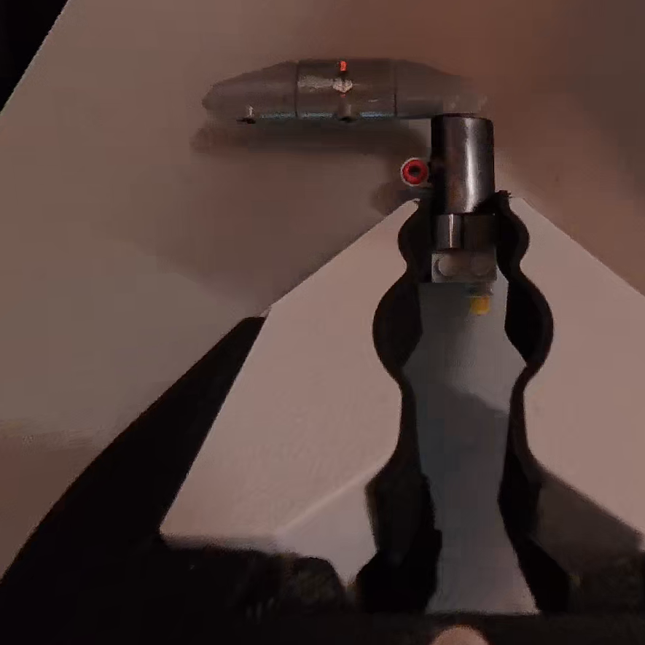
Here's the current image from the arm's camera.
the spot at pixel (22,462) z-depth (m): 0.178
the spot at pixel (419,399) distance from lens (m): 0.164
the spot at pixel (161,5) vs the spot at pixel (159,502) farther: spot at pixel (161,5)
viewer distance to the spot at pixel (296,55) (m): 0.164
